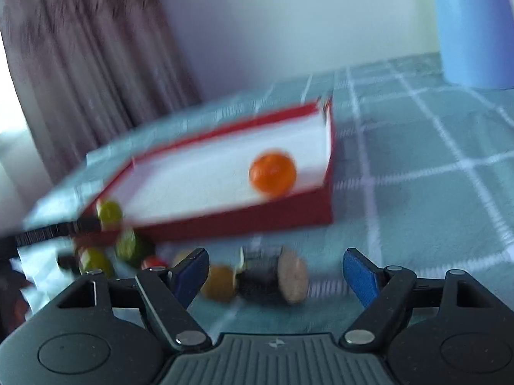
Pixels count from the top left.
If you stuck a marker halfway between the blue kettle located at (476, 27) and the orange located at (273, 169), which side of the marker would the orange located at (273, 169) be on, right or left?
Left
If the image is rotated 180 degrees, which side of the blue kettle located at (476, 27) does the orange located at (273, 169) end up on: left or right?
Right
